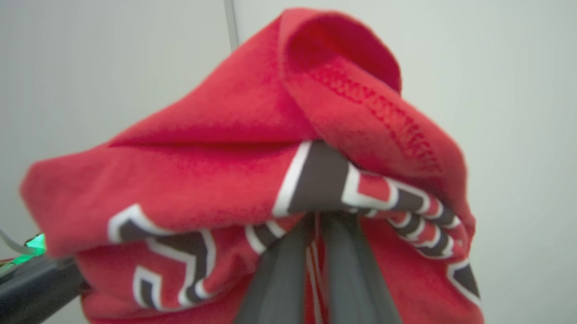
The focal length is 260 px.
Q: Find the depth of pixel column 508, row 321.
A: 0.456 m
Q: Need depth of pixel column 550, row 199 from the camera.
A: 0.377 m
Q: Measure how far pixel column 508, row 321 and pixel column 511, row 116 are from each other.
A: 0.398 m
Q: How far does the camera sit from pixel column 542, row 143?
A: 0.369 m
